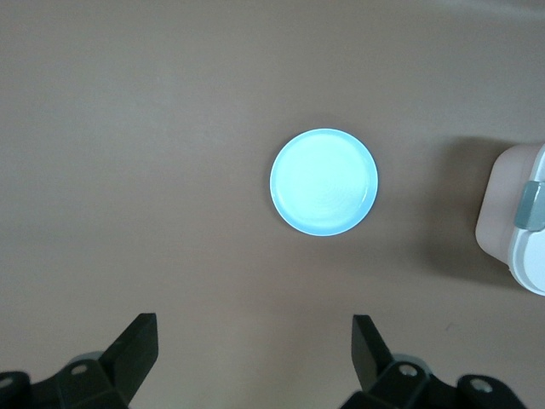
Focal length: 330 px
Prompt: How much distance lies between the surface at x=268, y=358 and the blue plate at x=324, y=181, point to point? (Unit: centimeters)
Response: 36.0

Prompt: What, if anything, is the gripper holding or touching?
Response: Nothing

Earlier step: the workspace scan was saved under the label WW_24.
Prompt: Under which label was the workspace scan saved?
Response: The workspace scan was saved under the label WW_24.

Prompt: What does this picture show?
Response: A round light-blue plate lies on a plain greyish surface, with a white lidded container partly in view at the right and two black gripper fingers at the bottom.

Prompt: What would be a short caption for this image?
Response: Robot gripper above a tabletop scene

